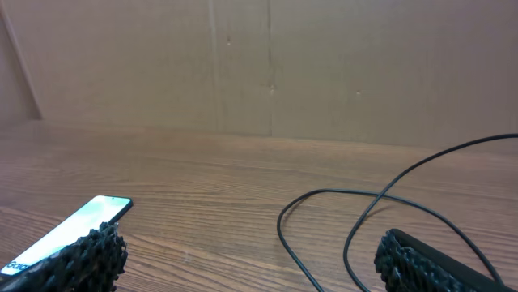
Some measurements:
The distance separating the phone @ [105, 209] from the fingertips is 41.3 centimetres.
